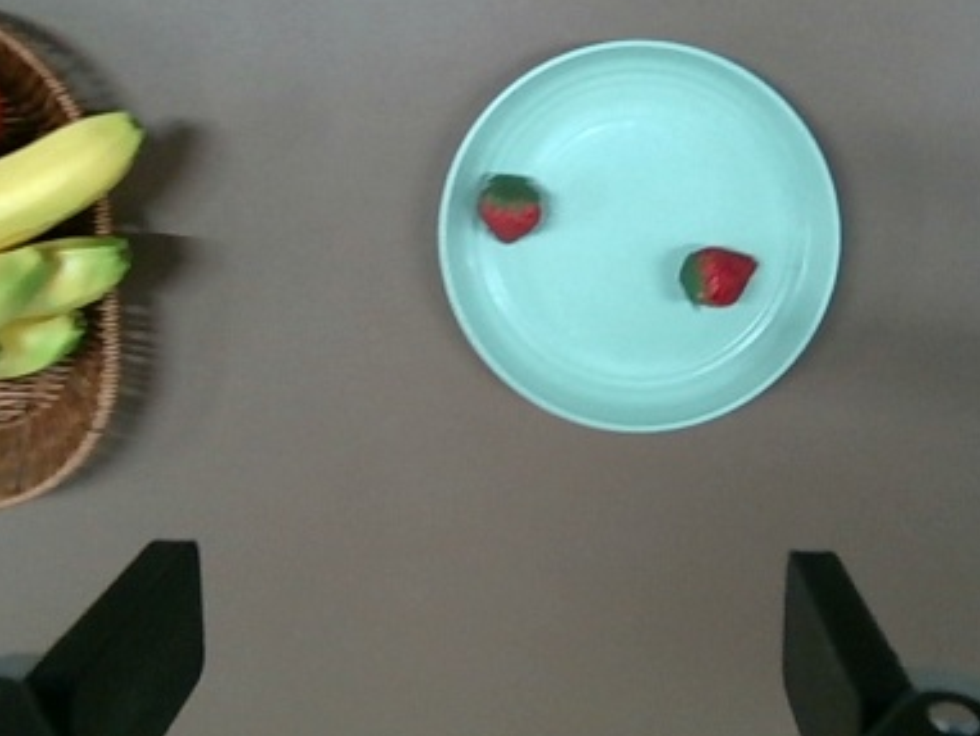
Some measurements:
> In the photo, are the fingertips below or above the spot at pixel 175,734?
Above
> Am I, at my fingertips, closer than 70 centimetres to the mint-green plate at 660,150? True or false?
True
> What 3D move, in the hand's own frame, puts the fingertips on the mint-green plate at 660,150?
Right by 6.3 centimetres, up by 7.3 centimetres, forward by 35.5 centimetres
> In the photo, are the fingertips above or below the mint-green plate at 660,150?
Below
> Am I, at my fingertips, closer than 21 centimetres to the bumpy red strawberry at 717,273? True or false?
False
